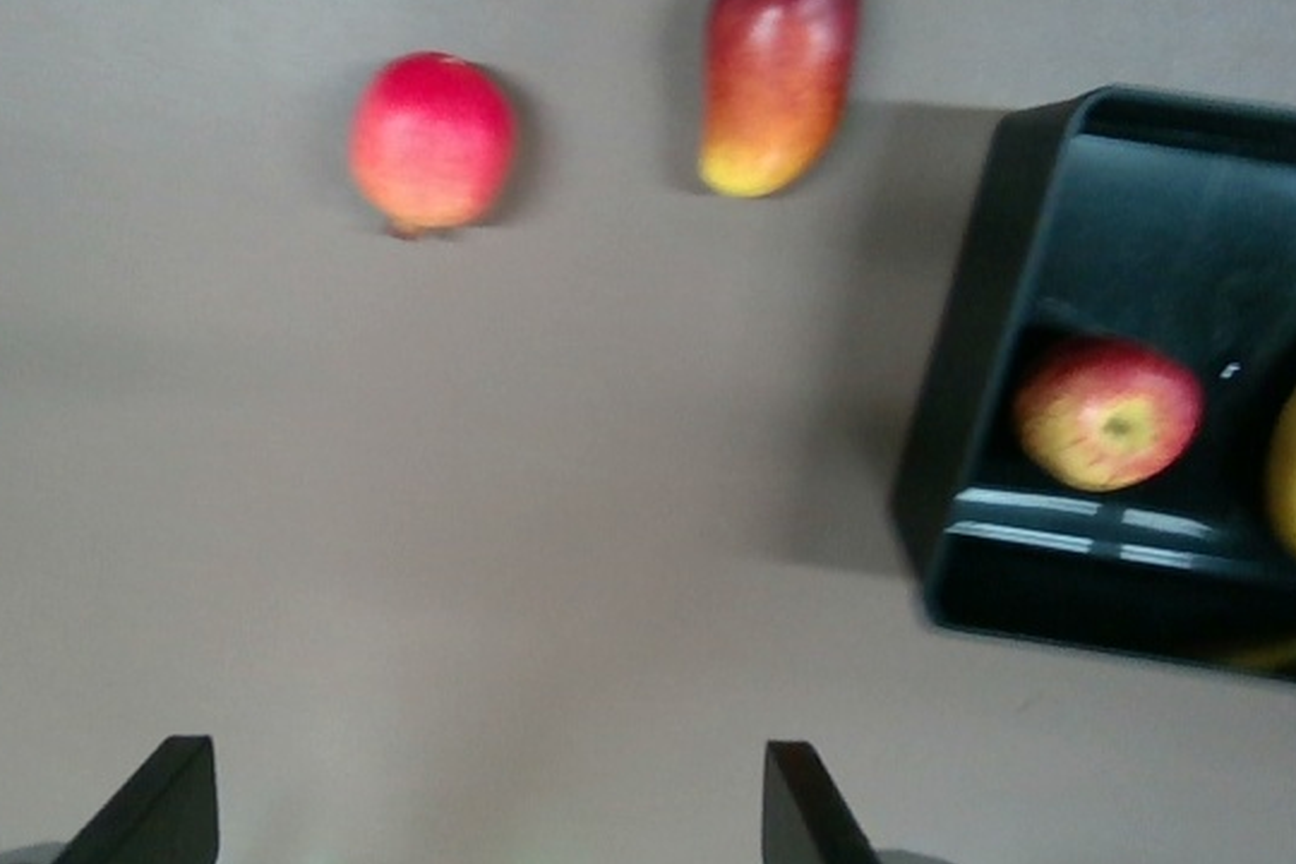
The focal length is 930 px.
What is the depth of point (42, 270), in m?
0.516
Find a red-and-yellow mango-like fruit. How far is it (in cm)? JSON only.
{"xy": [781, 51], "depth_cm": 39.2}
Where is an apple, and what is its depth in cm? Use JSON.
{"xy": [1110, 416], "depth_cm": 42.9}
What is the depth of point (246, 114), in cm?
47.6
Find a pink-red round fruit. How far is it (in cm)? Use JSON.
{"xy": [433, 142], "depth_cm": 40.5}
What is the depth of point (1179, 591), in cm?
50.5
